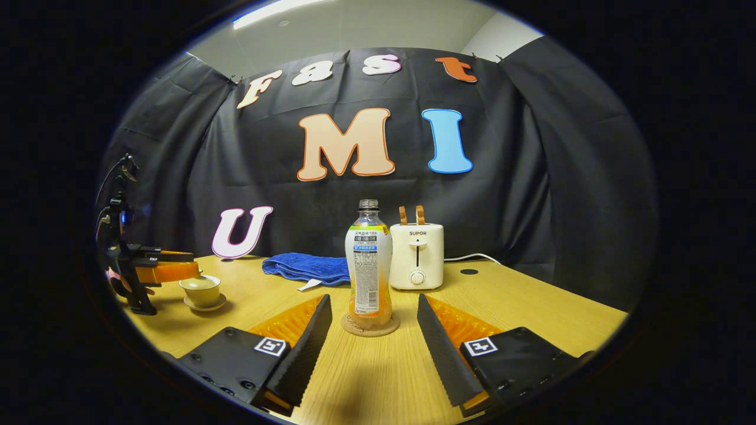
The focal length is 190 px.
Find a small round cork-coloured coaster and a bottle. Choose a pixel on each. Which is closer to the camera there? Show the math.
Small round cork-coloured coaster: at (350, 326), depth ≈ 25.3 cm
Bottle: at (368, 245), depth ≈ 22.3 cm
Depths: 22.3 < 25.3
Closer: bottle
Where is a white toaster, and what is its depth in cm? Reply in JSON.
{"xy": [416, 273], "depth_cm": 38.6}
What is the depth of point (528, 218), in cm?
55.7
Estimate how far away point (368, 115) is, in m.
0.675
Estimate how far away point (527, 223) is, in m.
0.560
